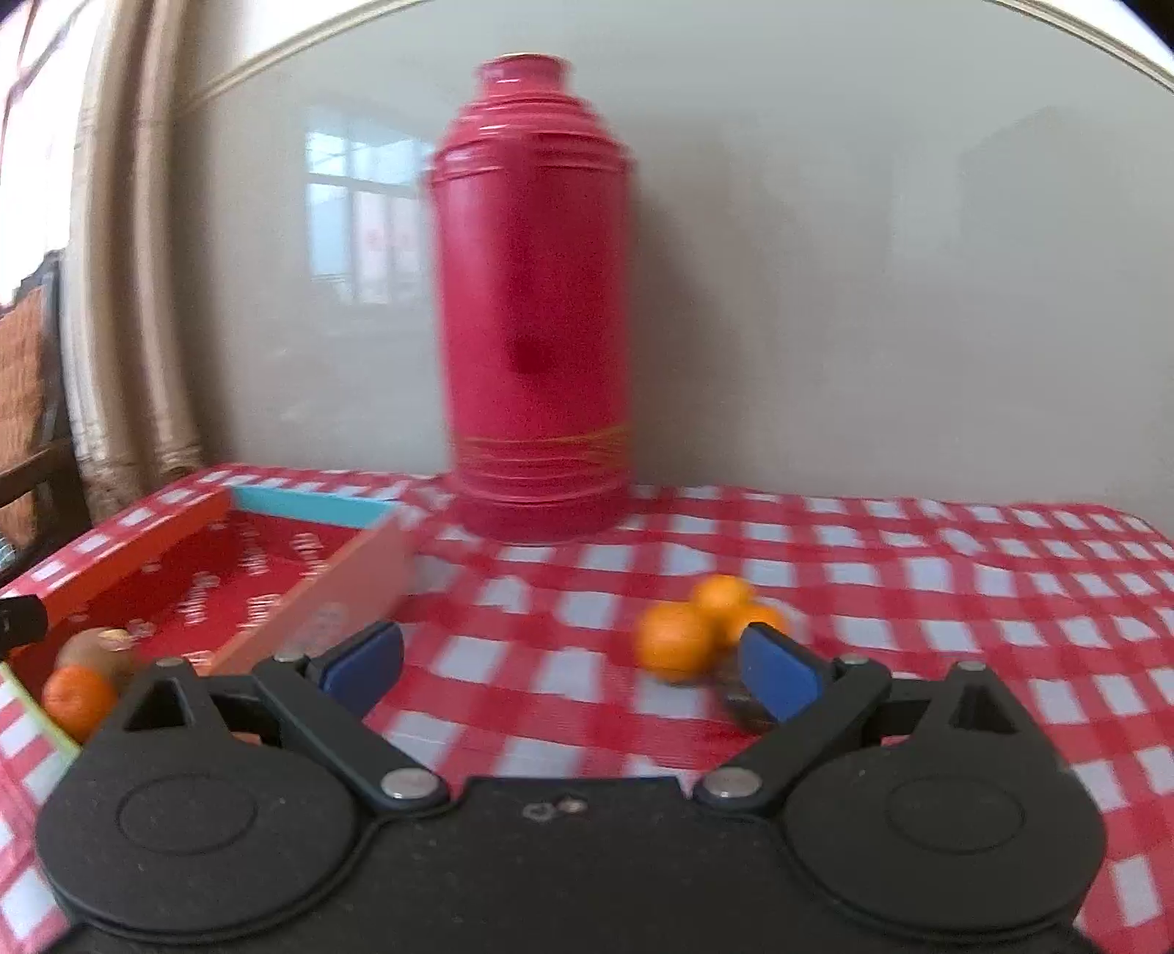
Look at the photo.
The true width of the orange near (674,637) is 3.6cm.
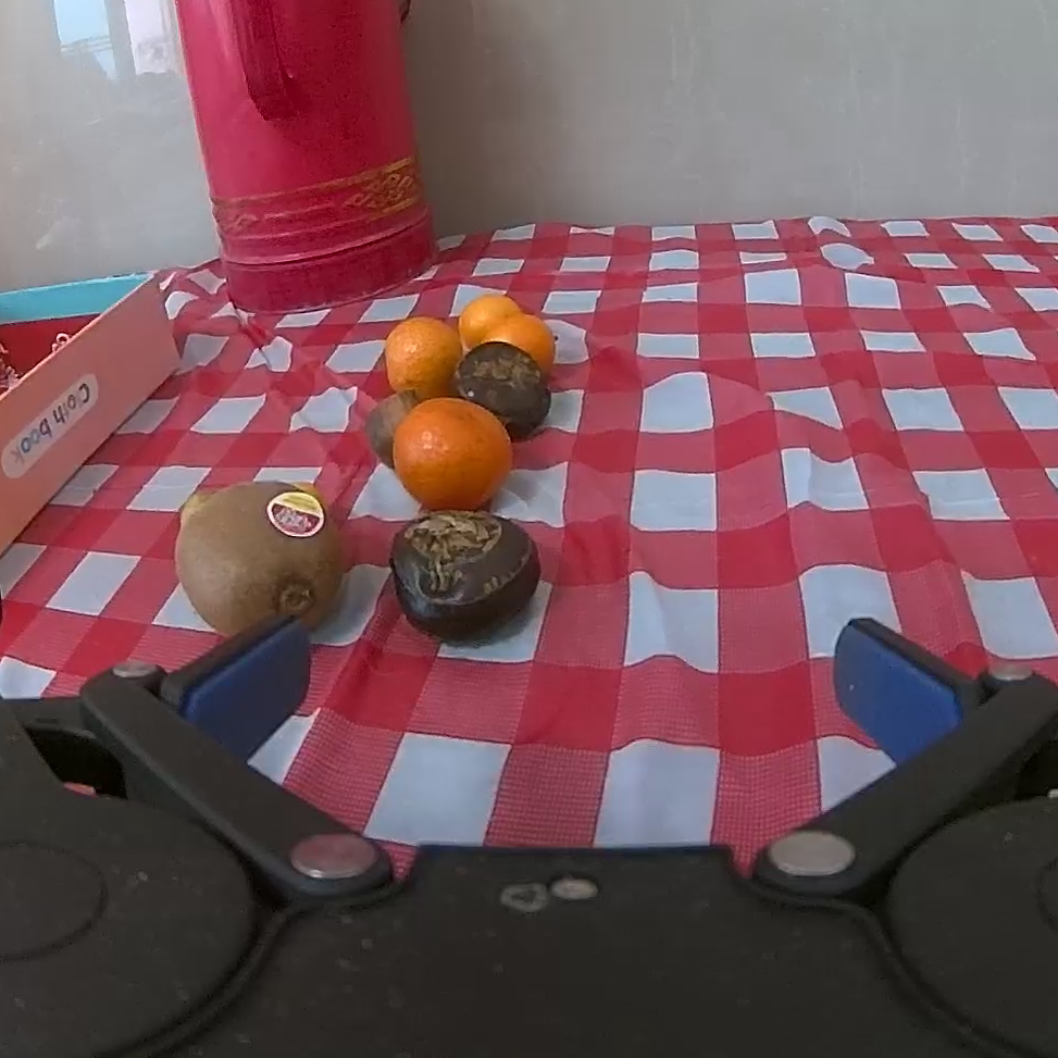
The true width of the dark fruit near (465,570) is 4.2cm.
